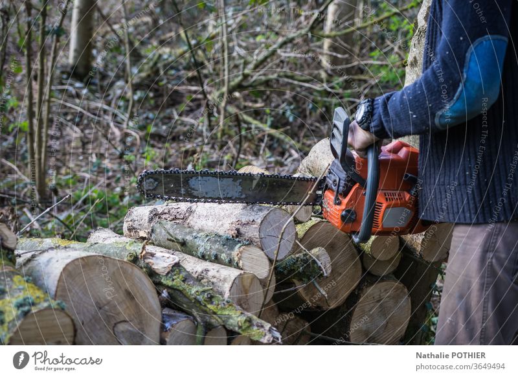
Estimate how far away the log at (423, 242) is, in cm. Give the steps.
Endpoints: (401, 237), (451, 237)
True size ≈ 24.5 cm
Size in the image = 451 − 401 = 50 px
Focal length ≈ 480 px
Depth = focal length × true size / size in the image = 480 × 24.5 / 50 = 235.2 cm
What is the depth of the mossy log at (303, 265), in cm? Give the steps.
Endpoints: (275, 274), (330, 259)
True size ≈ 26.2 cm
Size in the image = √((330 − 275)² + (274 − 259)²) = 57 px
Depth = focal length × true size / size in the image = 480 × 26.2 / 57 = 220.6 cm
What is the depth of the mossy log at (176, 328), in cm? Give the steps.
Endpoints: (171, 309), (171, 345)
True size ≈ 13.3 cm
Size in the image = 345 − 309 = 36 px
Depth = focal length × true size / size in the image = 480 × 13.3 / 36 = 177.3 cm
